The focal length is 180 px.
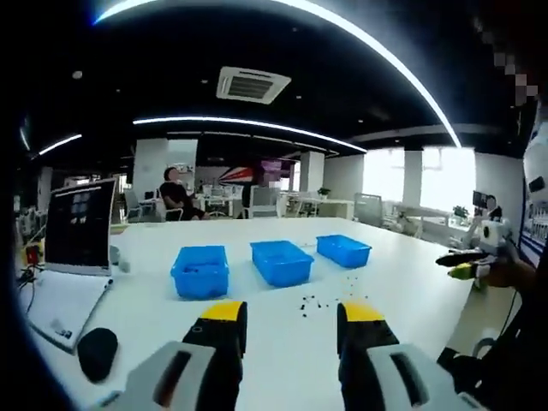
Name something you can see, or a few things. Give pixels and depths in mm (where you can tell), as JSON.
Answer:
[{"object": "white table", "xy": [402, 300], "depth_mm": 313}, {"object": "laptop", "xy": [78, 226]}, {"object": "black mouse", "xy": [98, 352]}]

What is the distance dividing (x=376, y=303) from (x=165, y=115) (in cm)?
400.5

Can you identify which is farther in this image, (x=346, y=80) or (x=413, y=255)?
(x=346, y=80)

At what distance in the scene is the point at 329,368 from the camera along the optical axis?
17.2 centimetres

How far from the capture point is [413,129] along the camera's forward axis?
2.836 meters

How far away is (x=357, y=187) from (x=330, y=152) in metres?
1.437

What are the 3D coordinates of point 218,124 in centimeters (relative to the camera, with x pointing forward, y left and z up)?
(367.8, 165.9, 237.9)

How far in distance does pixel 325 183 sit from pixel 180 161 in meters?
4.581

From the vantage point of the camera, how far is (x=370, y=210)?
2.289 meters

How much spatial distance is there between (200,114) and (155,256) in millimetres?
3459

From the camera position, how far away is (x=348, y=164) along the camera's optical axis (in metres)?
5.326

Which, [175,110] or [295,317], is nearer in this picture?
[295,317]

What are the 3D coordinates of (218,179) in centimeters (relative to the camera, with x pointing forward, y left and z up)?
(483.5, 197.3, 125.0)

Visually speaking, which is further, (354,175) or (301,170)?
(301,170)

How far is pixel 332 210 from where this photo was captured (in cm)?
481.8

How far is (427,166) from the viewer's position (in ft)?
11.834

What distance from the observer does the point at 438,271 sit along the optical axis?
0.435m

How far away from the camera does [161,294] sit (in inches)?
11.25
